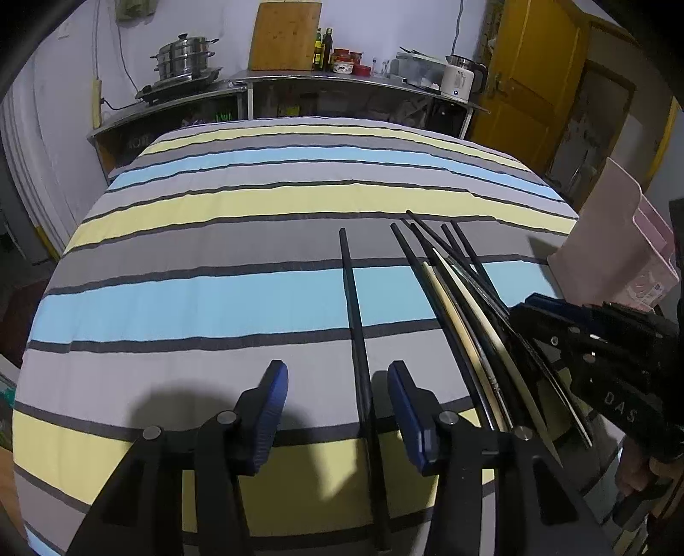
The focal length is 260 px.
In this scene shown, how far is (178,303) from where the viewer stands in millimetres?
139

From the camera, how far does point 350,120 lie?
1.245 ft

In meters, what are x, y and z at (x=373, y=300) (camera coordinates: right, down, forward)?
(0.021, 0.001, 0.157)

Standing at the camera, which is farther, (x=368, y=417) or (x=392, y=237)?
(x=392, y=237)

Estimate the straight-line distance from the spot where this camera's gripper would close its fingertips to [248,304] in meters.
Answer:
0.063

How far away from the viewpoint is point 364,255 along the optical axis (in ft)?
0.585

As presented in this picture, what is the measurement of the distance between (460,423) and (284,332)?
98 millimetres

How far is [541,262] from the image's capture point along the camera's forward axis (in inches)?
8.24

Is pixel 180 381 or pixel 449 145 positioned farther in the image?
pixel 449 145

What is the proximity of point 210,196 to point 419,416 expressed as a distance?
0.756ft

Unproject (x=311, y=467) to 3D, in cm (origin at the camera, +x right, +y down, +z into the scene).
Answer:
(-1.2, 7.5, 10.0)

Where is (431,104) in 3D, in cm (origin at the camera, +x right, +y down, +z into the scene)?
(53.6, -111.3, 113.3)

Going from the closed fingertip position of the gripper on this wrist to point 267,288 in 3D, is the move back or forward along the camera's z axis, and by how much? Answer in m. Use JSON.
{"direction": "forward", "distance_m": 0.023}

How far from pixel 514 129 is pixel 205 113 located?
165.7 centimetres

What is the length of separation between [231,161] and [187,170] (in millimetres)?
52

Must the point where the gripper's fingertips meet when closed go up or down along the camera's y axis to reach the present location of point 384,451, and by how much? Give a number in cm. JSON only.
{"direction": "down", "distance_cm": 3.7}

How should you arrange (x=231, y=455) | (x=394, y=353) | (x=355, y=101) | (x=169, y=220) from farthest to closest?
1. (x=355, y=101)
2. (x=169, y=220)
3. (x=394, y=353)
4. (x=231, y=455)

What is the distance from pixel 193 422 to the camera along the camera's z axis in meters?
0.103

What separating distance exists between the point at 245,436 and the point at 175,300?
0.358ft

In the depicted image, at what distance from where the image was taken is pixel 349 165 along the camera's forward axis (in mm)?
260

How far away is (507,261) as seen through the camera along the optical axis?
0.645 feet

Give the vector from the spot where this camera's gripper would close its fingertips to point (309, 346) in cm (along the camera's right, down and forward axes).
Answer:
(-1.5, -1.0, 0.5)

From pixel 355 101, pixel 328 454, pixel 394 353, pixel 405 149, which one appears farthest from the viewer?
pixel 355 101

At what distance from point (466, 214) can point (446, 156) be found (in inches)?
6.79

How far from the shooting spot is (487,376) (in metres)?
0.133

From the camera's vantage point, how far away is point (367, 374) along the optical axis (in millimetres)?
129

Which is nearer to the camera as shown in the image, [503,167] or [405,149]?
[405,149]
